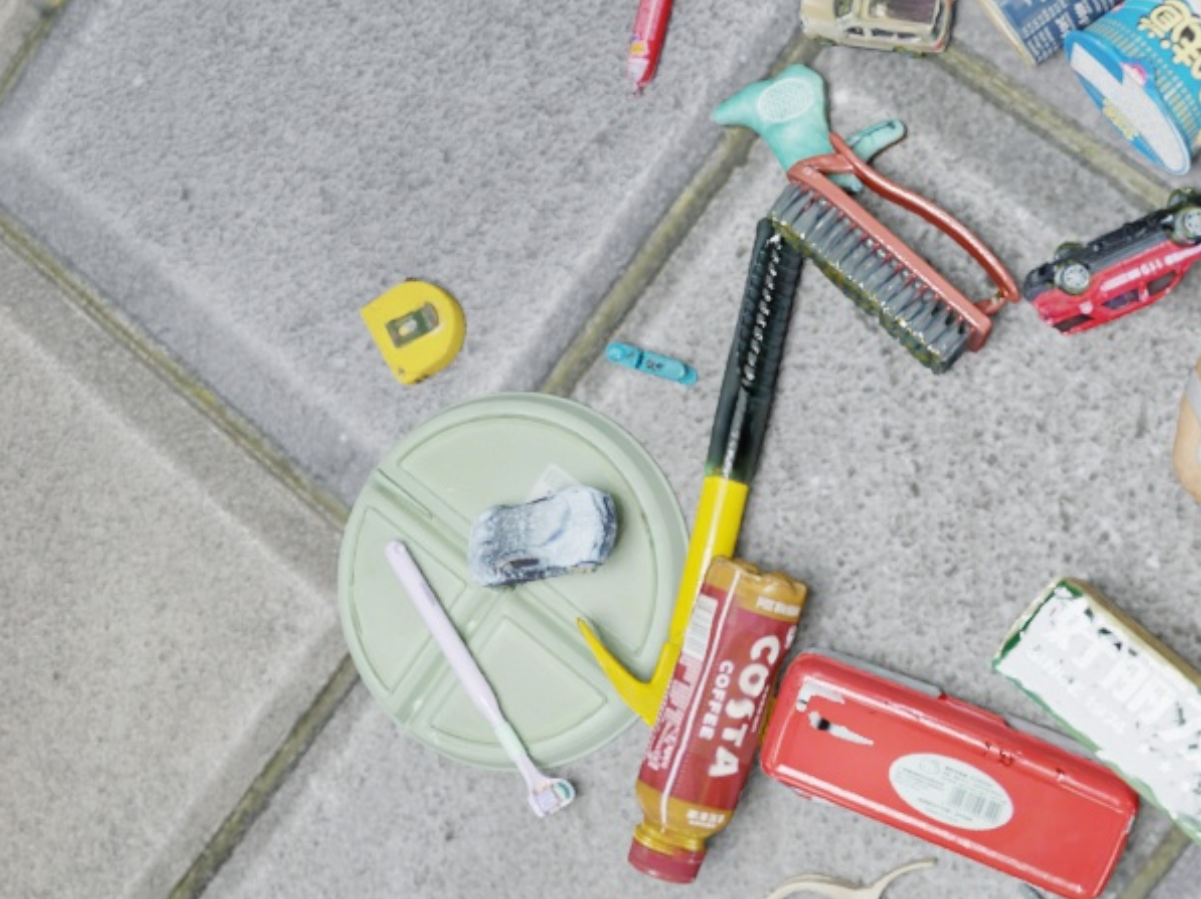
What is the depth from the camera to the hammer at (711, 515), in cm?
105.4
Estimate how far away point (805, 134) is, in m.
1.05
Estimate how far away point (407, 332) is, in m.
1.11
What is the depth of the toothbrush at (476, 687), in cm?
107.9
